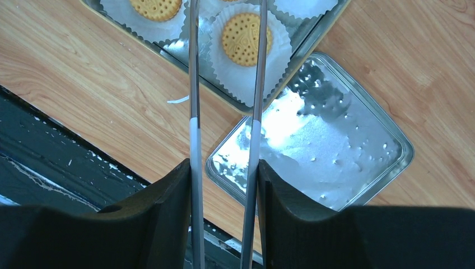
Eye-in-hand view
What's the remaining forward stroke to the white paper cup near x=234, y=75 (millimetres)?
Roughly 118 millimetres ahead of the tips.

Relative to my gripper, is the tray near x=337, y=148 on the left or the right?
Easy: right.

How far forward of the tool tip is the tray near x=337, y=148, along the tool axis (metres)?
Estimated 0.088 metres.

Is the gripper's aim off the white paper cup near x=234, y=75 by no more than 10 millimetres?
no

